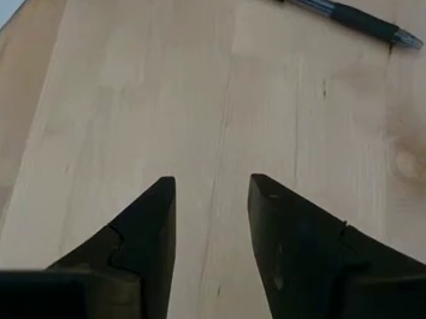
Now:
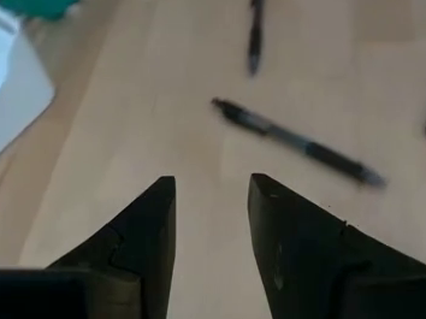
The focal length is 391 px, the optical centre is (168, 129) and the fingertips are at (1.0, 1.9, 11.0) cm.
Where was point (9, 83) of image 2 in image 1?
out of view
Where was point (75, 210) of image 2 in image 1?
[76, 99]
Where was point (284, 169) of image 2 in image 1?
[303, 40]
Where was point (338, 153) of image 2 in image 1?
[367, 15]
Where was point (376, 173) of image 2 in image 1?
[410, 35]
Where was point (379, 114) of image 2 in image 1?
out of view
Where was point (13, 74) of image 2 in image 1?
out of view
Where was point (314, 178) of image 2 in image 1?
[339, 46]
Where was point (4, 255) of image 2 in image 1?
[7, 153]
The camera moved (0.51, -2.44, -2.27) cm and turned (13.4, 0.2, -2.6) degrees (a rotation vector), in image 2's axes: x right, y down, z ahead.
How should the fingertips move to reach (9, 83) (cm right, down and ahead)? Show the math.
Same point in image 1: out of view, so can't triangulate
Depth by eye ≈ 32.8 cm
Right of the camera = (x - centre x) * depth / focal length = (9 - 168) * 32.8 / 391 = -13.3 cm
Down from the camera = (y - centre y) * depth / focal length = (83 - 129) * 32.8 / 391 = -3.9 cm
Offset = (right, down, depth) - fingertips = (-13.3, -3.9, 32.8) - (1.0, 1.9, 11.0) = (-14.3, -5.8, 21.8) cm
Between the fingers? no
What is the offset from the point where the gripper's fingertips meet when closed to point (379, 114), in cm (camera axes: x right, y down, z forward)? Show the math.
Same point in image 1: out of view, so can't triangulate
Depth by eye ≈ 28.5 cm
Right of the camera = (x - centre x) * depth / focal length = (379 - 168) * 28.5 / 391 = 15.4 cm
Down from the camera = (y - centre y) * depth / focal length = (114 - 129) * 28.5 / 391 = -1.1 cm
Offset = (right, down, depth) - fingertips = (15.4, -1.1, 28.5) - (1.0, 1.9, 11.0) = (14.4, -3.0, 17.5) cm
Between the fingers? no
